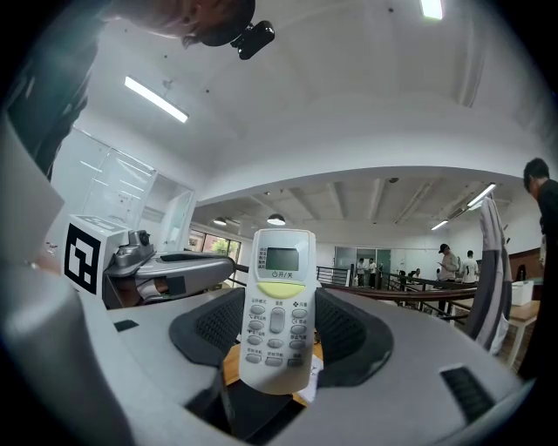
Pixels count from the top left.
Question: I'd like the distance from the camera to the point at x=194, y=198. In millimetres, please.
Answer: I'd estimate 2680 mm.

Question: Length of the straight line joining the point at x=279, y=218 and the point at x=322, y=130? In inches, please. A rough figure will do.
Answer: Roughly 88 in in a straight line.

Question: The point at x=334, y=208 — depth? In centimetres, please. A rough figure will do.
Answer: 526 cm, roughly.

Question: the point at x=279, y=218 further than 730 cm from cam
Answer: no

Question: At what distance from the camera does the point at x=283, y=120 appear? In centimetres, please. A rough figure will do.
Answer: Looks like 204 cm.

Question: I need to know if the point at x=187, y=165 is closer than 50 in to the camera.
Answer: no

